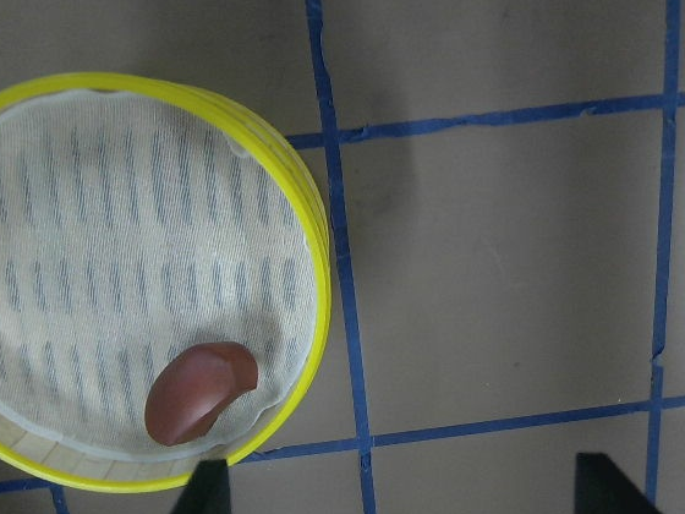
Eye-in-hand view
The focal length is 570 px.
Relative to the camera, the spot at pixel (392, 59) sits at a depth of 374 millimetres.
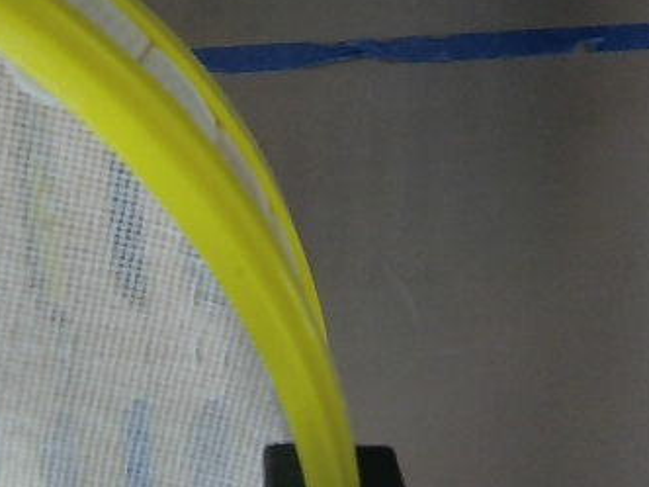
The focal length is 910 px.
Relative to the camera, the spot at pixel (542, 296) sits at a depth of 371 millimetres.
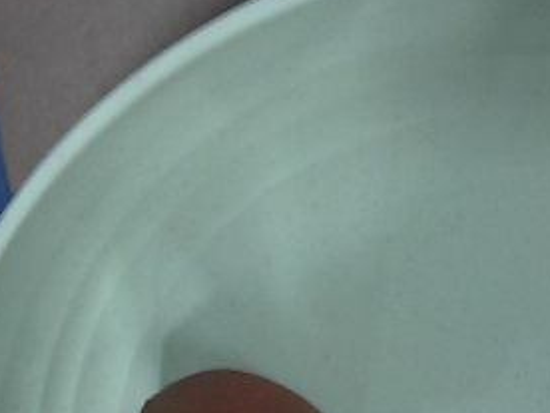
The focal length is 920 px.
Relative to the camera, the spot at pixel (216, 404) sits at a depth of 151 millimetres.
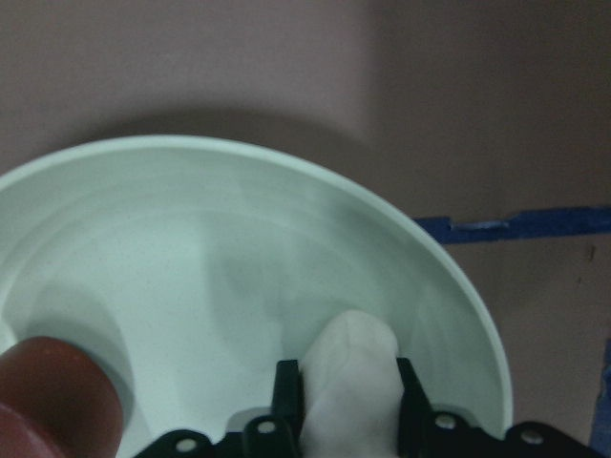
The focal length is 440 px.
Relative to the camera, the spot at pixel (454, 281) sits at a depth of 125 millimetres.
